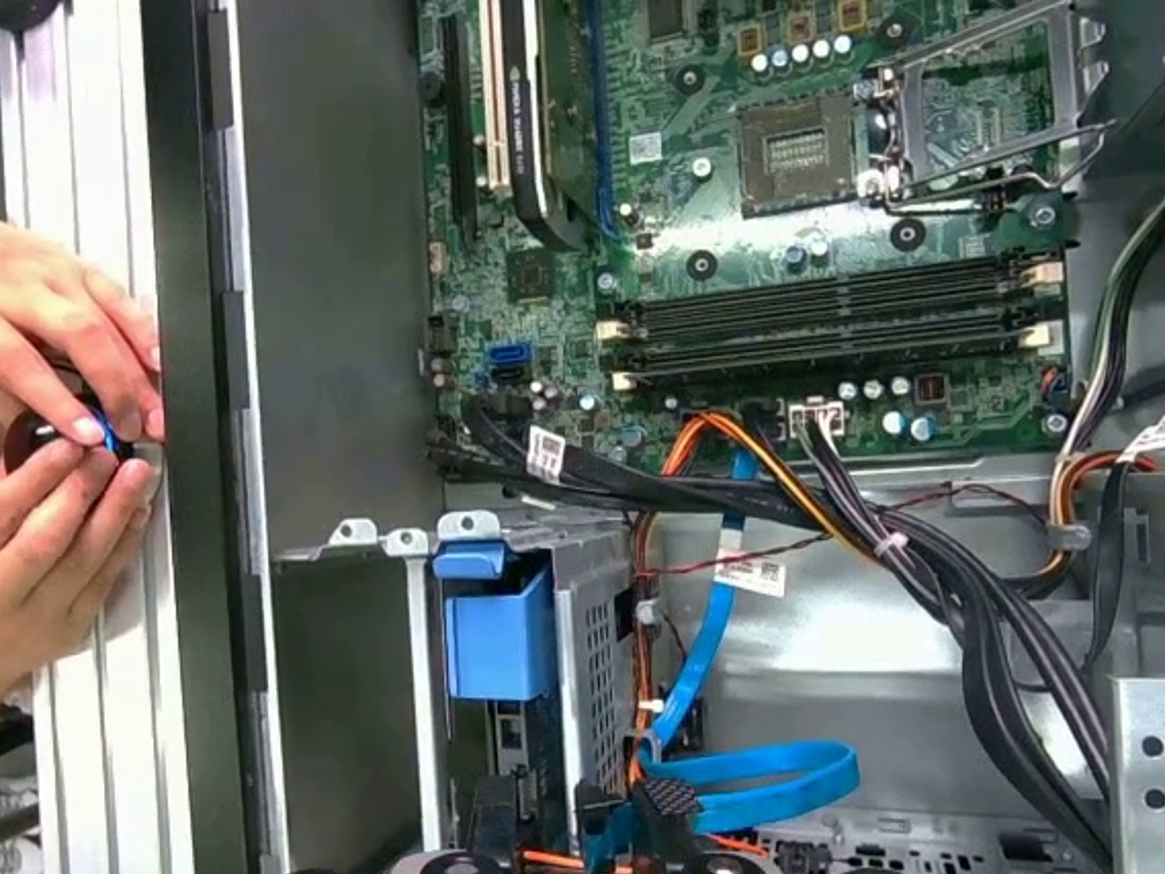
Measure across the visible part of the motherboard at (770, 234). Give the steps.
Physical span ~ 25.3 cm
Endpoints: (428, 234), (1073, 234)
Span in the image = 1073 - 428 = 645 px
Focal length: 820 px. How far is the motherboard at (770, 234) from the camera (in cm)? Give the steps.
Distance from the camera = focal length * physical span / span in the image = 820 * 25.3 / 645 = 32.2 cm
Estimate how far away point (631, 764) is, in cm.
26.2
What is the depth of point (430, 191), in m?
0.365
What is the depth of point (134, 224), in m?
0.452
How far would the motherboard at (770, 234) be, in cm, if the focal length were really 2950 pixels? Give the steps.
Distance from the camera = focal length * physical span / span in the image = 2950 * 25.3 / 645 = 115.7 cm
